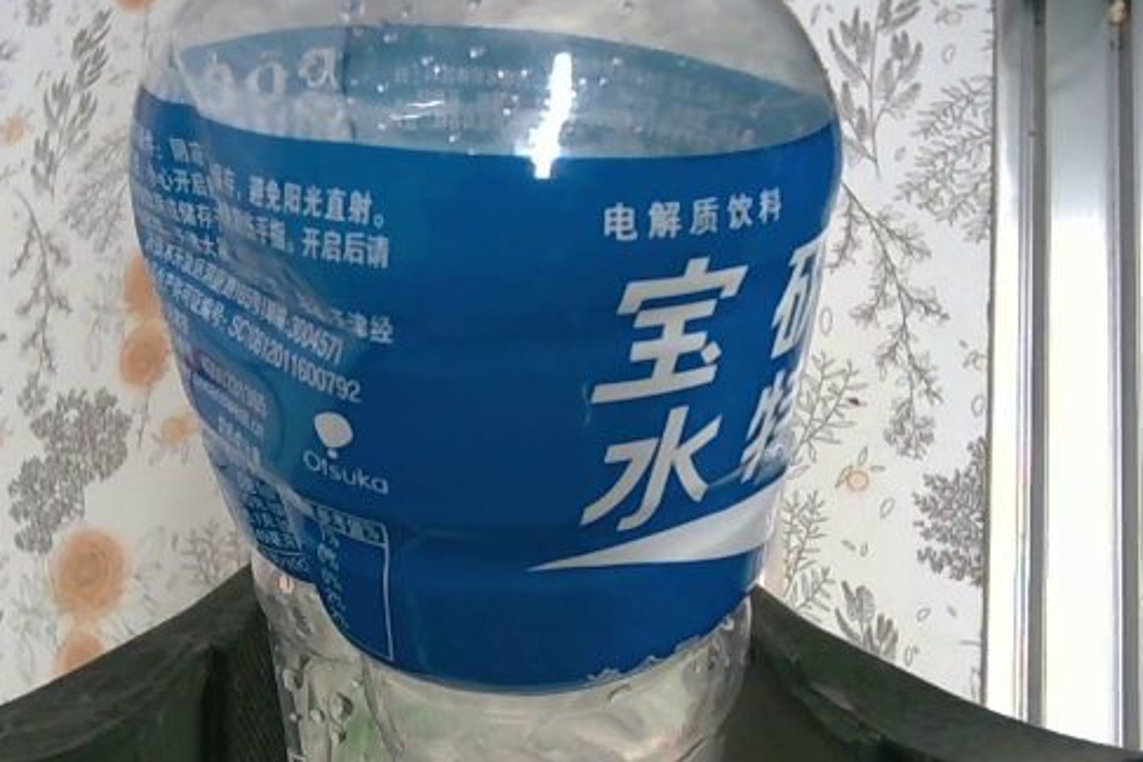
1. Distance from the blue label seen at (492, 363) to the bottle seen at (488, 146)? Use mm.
14 millimetres
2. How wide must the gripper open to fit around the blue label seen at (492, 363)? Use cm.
5.3 centimetres
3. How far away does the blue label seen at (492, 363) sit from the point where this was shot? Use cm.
6.3 centimetres
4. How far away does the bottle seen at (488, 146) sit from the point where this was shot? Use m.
0.059 metres
